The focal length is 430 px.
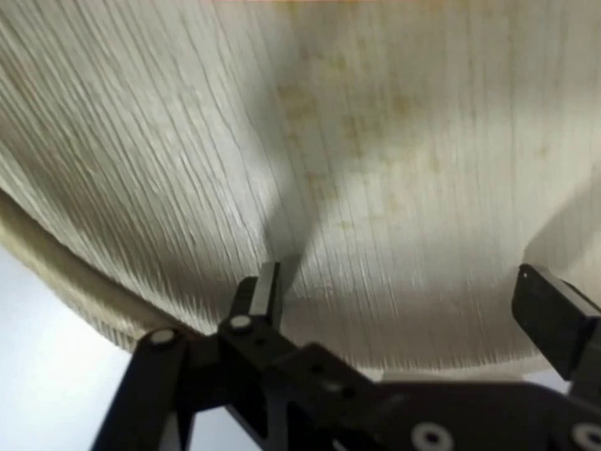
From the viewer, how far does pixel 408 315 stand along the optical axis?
174 millimetres

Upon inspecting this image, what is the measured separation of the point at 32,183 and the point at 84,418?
0.147 meters

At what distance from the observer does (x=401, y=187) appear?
147 millimetres

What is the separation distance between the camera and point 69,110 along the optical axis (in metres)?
0.130

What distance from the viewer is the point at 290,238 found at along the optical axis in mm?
157

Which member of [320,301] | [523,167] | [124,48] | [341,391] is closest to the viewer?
[341,391]

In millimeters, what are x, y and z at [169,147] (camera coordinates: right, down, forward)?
(-41, -25, 137)

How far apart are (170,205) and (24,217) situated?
0.048 meters

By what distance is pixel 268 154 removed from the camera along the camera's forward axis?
5.57 inches

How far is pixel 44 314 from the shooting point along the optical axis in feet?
0.617

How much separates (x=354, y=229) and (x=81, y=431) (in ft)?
0.628

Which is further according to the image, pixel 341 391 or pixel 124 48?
pixel 124 48

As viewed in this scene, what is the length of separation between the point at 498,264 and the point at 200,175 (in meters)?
0.116

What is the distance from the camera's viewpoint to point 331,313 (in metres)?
0.174

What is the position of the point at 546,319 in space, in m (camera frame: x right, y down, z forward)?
(0.079, 0.030, 0.136)

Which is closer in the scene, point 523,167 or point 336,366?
point 336,366

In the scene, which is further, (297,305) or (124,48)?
(297,305)

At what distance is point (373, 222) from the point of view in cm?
15.2

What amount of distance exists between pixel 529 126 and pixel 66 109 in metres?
0.147

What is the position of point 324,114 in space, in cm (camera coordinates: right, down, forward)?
(0.8, -3.5, 13.7)

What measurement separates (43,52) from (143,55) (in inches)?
1.07

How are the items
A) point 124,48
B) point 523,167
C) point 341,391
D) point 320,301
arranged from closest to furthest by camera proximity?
point 341,391, point 124,48, point 523,167, point 320,301

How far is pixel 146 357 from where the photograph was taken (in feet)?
0.336
